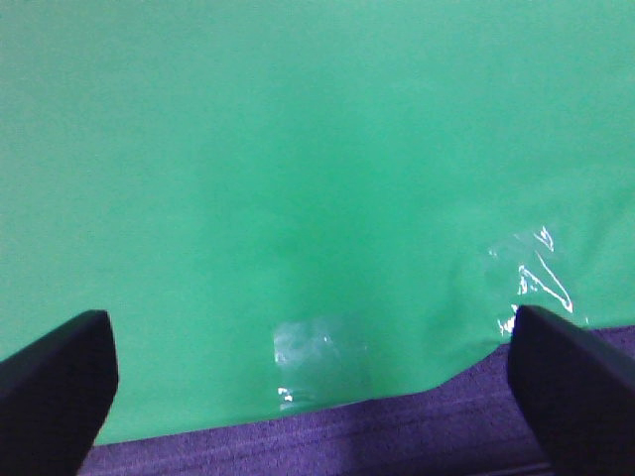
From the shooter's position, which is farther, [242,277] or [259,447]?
[242,277]

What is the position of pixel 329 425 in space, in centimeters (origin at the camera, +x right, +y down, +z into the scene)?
(0.9, 13.2, 31.0)

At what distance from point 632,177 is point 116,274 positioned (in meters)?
0.375

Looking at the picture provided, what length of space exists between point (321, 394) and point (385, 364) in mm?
44

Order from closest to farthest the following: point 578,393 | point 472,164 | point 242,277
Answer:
point 578,393, point 242,277, point 472,164

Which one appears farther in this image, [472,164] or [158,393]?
[472,164]

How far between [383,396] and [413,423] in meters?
0.026

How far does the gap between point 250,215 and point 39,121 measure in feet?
0.605

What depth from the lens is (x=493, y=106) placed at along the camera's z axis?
0.383 m

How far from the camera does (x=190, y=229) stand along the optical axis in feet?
1.146

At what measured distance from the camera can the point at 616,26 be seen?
0.409 meters

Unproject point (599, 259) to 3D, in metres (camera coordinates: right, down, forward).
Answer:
(0.195, 0.030, 0.340)

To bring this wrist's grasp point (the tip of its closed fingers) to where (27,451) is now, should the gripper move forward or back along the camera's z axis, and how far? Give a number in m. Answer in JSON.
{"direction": "back", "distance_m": 0.036}

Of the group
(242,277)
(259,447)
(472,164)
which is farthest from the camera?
(472,164)

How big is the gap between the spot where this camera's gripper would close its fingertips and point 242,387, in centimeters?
21.0

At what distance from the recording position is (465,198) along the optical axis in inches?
14.01

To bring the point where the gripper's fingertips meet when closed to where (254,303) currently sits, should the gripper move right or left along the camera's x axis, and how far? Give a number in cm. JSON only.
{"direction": "left", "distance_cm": 4.1}

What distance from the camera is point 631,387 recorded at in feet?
0.268

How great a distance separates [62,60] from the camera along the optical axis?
1.319ft

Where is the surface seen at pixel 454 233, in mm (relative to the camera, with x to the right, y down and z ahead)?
(98, 12, 346)

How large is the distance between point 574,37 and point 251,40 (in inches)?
10.45

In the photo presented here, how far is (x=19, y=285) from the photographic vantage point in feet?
1.102

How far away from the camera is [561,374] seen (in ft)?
0.330

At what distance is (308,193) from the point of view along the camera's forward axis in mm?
358

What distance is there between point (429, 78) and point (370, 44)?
57 millimetres

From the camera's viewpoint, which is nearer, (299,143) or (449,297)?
(449,297)

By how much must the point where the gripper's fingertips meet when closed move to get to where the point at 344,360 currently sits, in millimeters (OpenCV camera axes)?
(19, 61, 195)
